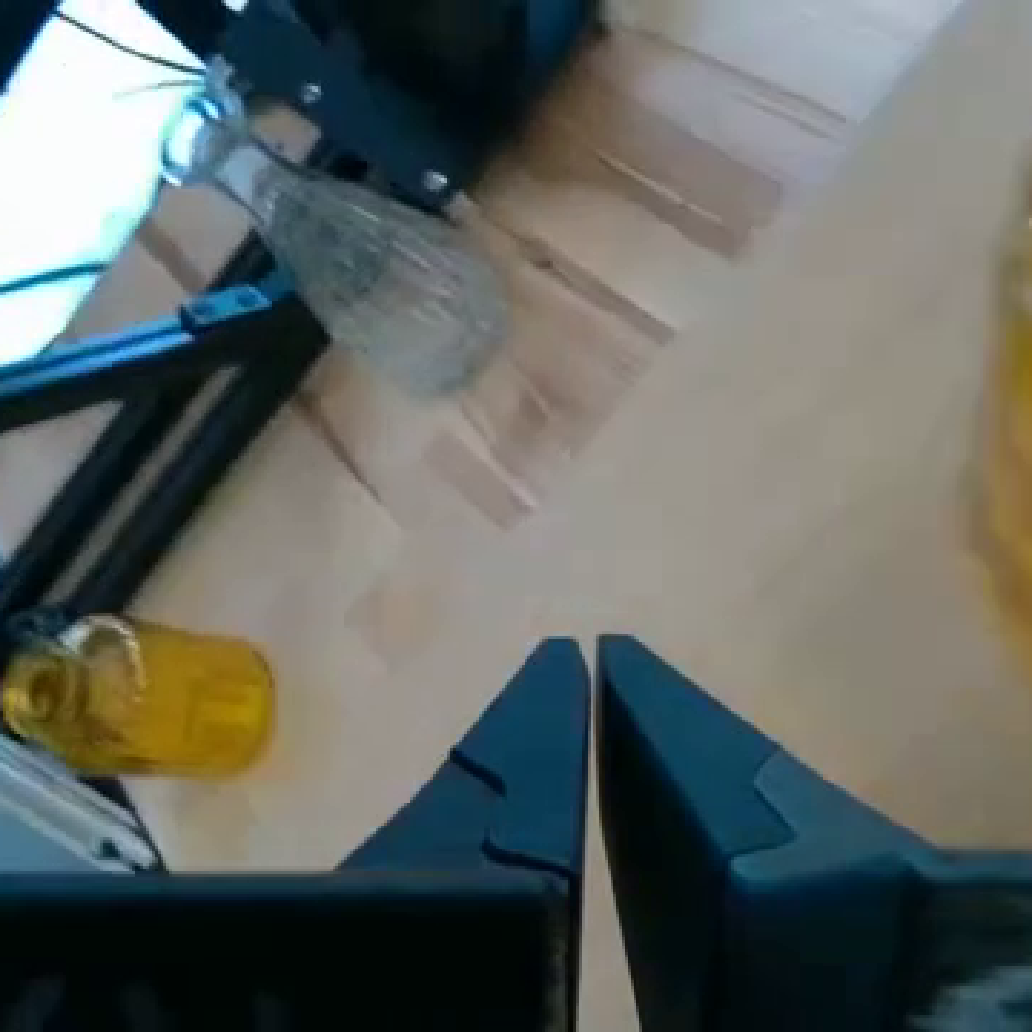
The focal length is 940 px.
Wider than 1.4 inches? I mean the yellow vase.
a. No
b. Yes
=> b
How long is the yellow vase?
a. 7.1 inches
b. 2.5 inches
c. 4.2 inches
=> c
